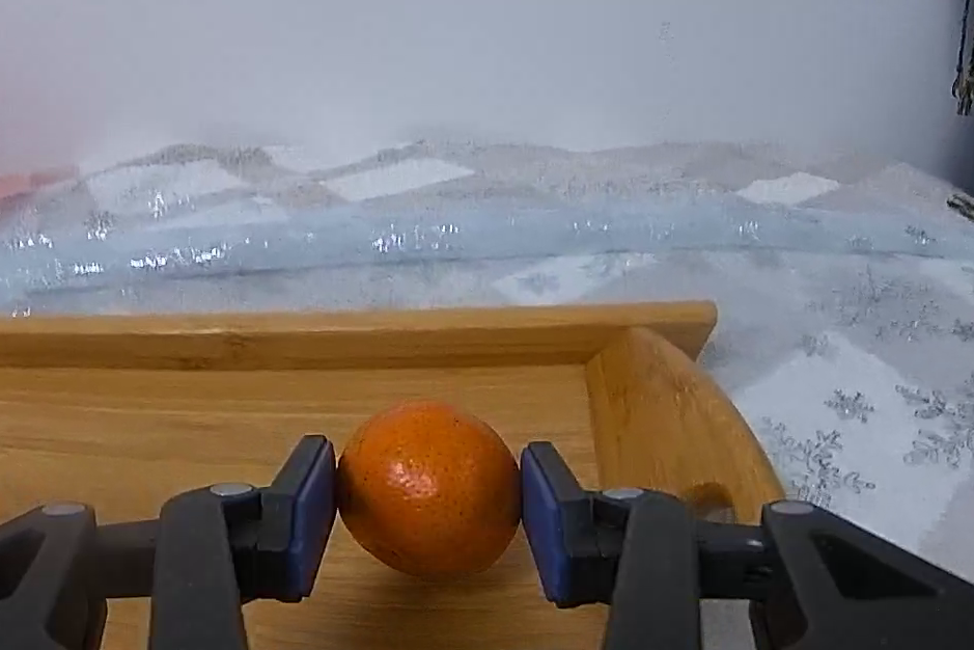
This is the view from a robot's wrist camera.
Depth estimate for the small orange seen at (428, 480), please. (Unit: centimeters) 12.7 centimeters, roughly.
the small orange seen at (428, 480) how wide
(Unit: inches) Around 1.3 inches across.
